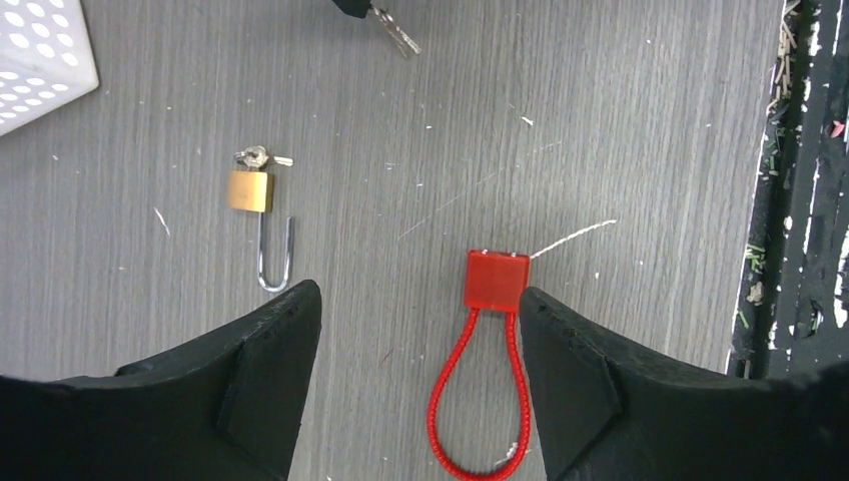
Q: Is the robot's tool lined up with the silver key at (392, 31), allowing 30 mm of error?
A: yes
Q: How far is the brass padlock at (249, 190) displaced sideways from the gripper fingers in millimetres? No need to be exact.
A: 112 left
Q: In the approach direction, what's the distance between the fingertips and the brass padlock at (249, 190) in millimetres? No need to be exact. Leave out the unit.
A: 126
Q: What is the forward (approach-axis) distance from the jaw tips to the silver key at (392, 31) in millimetres? No need to be exact. Leave out the unit.
A: 185
